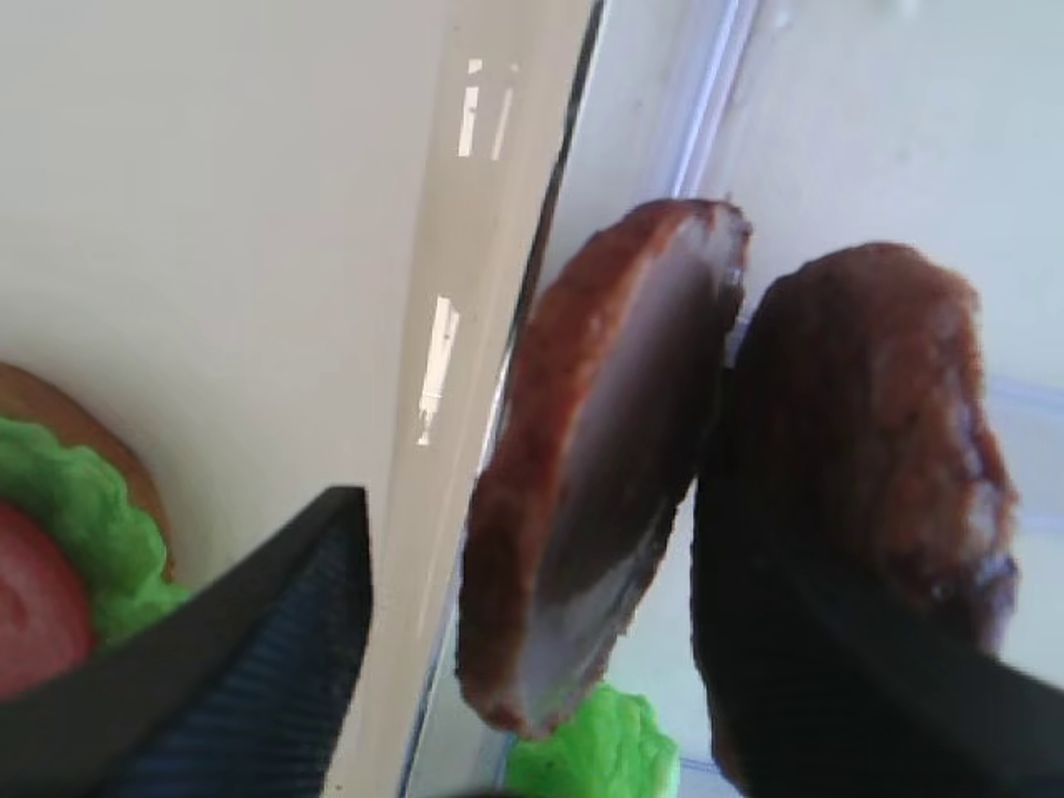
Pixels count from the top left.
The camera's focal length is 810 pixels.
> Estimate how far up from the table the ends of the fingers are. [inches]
The tips are 2.6 inches up.
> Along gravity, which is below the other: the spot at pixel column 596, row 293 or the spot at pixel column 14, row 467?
It's the spot at pixel column 14, row 467.
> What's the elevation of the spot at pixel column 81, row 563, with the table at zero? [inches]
It's 0.8 inches up.
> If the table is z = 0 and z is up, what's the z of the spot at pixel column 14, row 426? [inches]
Its height is 0.8 inches.
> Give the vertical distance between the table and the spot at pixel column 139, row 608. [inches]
It's 0.8 inches up.
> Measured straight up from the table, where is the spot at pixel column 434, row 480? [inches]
It's 0.0 inches up.
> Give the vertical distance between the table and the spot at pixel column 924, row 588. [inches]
Its height is 3.7 inches.
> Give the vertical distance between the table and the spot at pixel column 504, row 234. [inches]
It's 0.0 inches up.
